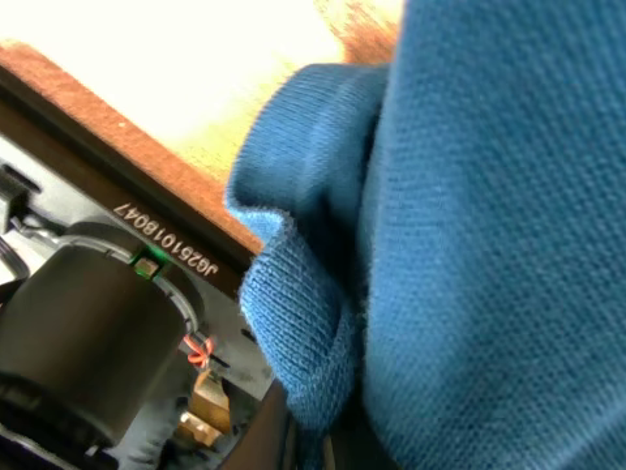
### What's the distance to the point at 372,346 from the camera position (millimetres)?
About 63 millimetres.

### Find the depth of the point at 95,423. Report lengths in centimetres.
Looks like 13 centimetres.

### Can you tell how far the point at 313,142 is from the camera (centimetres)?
8 centimetres from the camera.

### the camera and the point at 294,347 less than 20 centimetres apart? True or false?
true

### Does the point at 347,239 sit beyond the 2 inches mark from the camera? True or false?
true

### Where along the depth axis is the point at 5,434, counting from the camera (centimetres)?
About 12 centimetres from the camera.

